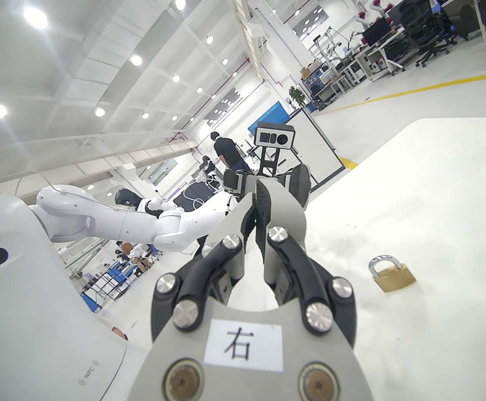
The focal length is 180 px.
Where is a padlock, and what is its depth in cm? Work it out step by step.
Pixel: (395, 277)
Edges: (375, 282), (403, 264)
Size in pixels = sqrt((403 - 375)**2 + (282 - 264)**2) = 33 px
Actual size ~ 4.2 cm
Distance = focal length * actual size / size in pixels = 180 * 4.2 / 33 = 22.9 cm
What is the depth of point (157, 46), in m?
3.575
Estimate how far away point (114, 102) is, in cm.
390.4
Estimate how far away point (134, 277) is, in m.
4.672
